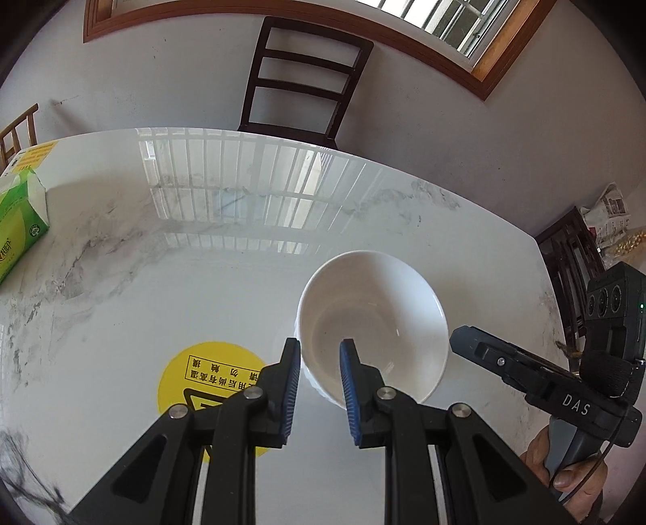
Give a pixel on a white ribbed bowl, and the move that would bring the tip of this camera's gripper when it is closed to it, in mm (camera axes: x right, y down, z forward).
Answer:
(373,323), offset (46, 2, 72)

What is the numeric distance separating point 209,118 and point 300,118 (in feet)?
1.112

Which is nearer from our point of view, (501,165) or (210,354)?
(210,354)

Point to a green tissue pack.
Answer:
[20, 218]

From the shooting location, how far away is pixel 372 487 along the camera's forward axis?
0.154 m

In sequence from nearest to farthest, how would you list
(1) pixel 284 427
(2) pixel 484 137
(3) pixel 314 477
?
(1) pixel 284 427
(3) pixel 314 477
(2) pixel 484 137

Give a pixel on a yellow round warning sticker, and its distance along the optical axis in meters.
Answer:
(210, 375), 0.163 meters

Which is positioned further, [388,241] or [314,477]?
[388,241]

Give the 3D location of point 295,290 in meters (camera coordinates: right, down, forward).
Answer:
(-0.020, 0.010, 0.215)

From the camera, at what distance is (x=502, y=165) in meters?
0.920

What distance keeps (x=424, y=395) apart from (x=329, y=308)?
0.098 meters

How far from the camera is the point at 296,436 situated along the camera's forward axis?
16.1 cm

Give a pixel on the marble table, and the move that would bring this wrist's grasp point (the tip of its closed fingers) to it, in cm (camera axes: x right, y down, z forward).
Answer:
(202,242), offset (-10.6, -6.8, 7.6)

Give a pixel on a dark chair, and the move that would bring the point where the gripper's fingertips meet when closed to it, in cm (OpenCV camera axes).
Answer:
(303, 80), offset (-5.2, -69.1, 49.5)

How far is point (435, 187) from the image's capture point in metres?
0.369

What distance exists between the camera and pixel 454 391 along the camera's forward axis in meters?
0.216

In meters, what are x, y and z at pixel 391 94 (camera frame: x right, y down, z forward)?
(0.259, -0.656, 0.673)

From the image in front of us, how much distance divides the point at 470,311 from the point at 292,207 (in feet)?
0.819

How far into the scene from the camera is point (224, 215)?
0.740ft

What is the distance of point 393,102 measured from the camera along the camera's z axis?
0.704 meters

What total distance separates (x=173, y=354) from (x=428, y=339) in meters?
0.196

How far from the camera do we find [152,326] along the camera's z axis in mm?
163
